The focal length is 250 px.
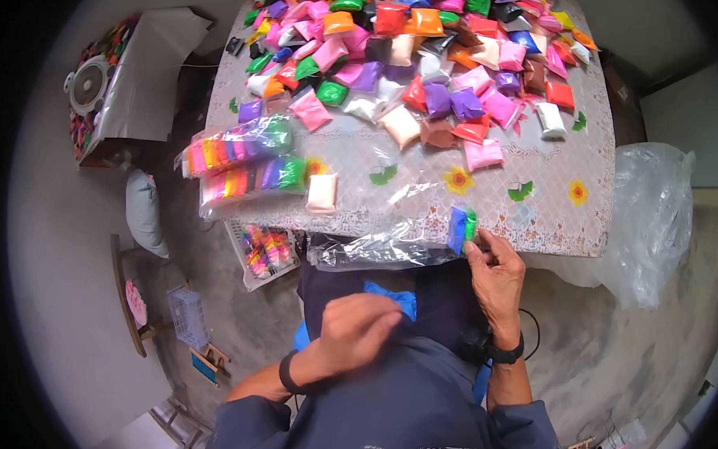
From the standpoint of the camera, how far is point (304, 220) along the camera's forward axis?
44.3cm

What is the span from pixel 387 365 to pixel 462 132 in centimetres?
39.5

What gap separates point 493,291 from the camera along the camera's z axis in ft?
0.894

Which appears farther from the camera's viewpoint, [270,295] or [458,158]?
[270,295]

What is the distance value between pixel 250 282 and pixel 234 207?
0.693m

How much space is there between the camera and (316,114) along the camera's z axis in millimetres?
400

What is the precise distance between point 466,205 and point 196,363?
1856 mm

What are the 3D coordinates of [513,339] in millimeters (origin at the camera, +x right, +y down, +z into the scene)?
(205, 157, 257)

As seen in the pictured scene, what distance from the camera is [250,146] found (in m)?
0.376

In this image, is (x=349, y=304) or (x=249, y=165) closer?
(x=349, y=304)

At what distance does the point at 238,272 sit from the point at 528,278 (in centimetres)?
147.0

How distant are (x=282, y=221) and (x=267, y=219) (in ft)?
0.121

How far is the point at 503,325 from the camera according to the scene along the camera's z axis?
26.1 cm

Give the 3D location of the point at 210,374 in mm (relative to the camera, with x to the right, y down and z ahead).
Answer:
(-1035, 1003, 1209)

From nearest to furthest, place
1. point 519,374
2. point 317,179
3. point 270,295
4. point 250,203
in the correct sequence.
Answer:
point 519,374
point 317,179
point 250,203
point 270,295

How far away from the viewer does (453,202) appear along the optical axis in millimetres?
371

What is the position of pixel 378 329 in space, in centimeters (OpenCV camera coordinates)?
(2.0, 11.8, 25.8)

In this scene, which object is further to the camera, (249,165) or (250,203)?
(250,203)

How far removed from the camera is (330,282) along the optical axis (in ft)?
1.610

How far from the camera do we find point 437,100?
321 millimetres

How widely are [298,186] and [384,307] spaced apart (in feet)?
0.825

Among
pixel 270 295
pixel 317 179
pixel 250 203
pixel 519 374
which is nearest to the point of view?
pixel 519 374

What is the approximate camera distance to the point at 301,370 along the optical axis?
28.3cm
